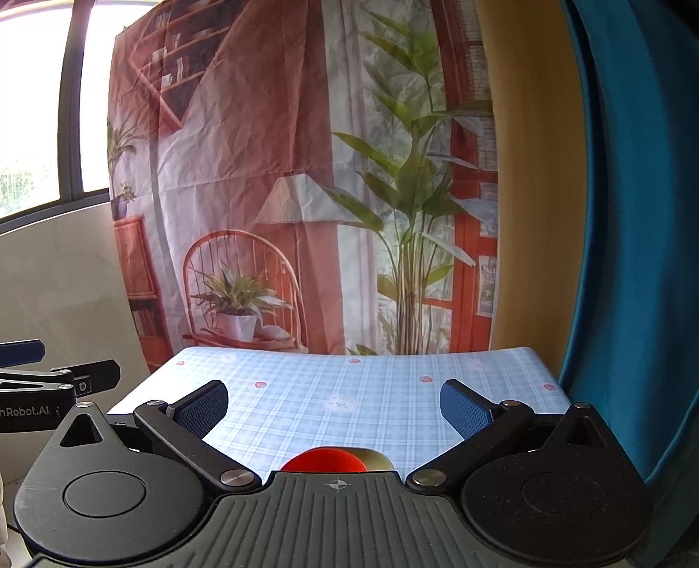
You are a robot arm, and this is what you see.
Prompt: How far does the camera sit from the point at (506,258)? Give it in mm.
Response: 739 mm.

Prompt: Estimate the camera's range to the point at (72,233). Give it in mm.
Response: 1011 mm.

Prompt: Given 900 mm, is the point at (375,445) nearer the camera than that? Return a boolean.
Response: True

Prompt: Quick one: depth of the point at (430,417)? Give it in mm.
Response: 565 mm.

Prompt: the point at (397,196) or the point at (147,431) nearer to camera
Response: The point at (147,431).

